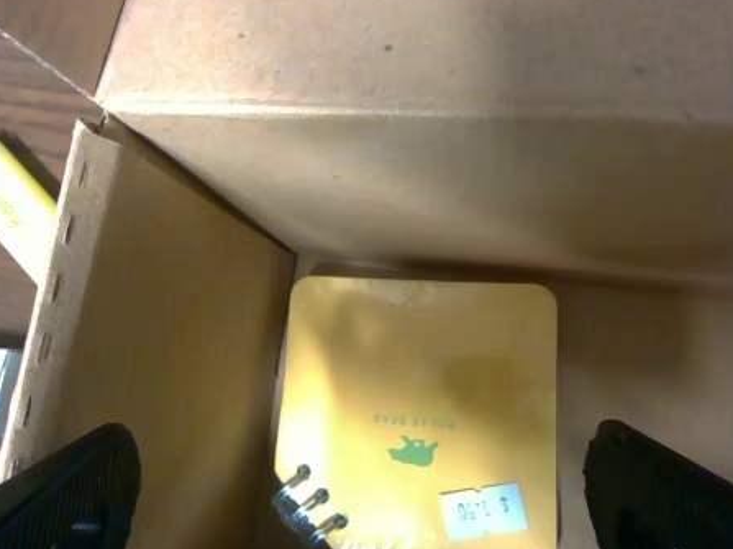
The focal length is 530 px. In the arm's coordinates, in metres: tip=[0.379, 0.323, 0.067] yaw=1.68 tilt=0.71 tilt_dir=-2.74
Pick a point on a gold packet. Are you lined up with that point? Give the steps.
Gold packet: at (420, 413)
Going straight down, the gripper lands at: (408, 444)
Gap right in the image ≈ 0.003 m
Gap up in the image ≈ 0.009 m
Image right, in the arm's axes = (cos(yaw), sin(yaw)) = (cos(1.68), sin(1.68)) = (-0.109, 0.994)
Image up, in the arm's axes = (-sin(yaw), cos(yaw)) = (-0.994, -0.109)
Move = gap right × image right + gap up × image up = 0.003 × (-0.109, 0.994) + 0.009 × (-0.994, -0.109) = (-0.009, 0.002) m
New position = tip + move = (0.379, 0.323) + (-0.009, 0.002) = (0.370, 0.325) m
Length of the move = √((-0.009)² + 0.002²) = 0.009 m
Lined up (within 0.02 m)? 0.009 < 0.02, so yes
